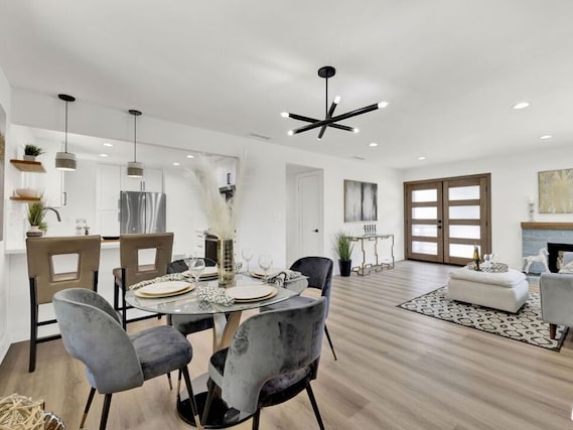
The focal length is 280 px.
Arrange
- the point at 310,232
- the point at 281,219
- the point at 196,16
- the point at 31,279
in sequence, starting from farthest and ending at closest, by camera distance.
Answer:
the point at 310,232, the point at 281,219, the point at 31,279, the point at 196,16

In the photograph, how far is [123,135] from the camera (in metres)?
3.38

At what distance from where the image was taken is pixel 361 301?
3.90 m

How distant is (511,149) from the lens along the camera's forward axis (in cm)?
508

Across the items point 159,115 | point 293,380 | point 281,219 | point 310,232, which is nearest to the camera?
point 293,380

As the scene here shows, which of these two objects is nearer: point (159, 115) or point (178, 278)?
point (178, 278)

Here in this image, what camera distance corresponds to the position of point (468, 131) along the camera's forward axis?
13.2 ft

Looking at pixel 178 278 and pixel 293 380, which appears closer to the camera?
pixel 293 380

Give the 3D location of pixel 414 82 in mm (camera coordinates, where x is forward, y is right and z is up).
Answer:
(2547, 1191, 1233)

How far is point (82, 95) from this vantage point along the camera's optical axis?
2.95 m

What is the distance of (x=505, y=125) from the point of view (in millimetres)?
3728

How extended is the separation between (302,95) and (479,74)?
1.60 metres

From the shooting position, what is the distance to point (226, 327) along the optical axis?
6.15ft

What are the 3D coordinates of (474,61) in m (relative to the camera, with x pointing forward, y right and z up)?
(2.19, 1.52, 1.23)

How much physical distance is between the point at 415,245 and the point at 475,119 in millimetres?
4384

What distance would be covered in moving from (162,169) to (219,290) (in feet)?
17.3

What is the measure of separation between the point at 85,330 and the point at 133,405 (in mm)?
911

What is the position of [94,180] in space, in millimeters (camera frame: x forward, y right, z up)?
(5351, -3554, 634)

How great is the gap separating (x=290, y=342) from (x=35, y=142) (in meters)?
4.73

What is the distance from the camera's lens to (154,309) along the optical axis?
1391 millimetres

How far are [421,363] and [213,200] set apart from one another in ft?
6.86

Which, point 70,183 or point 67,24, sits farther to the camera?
point 70,183

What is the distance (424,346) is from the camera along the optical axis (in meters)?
2.52
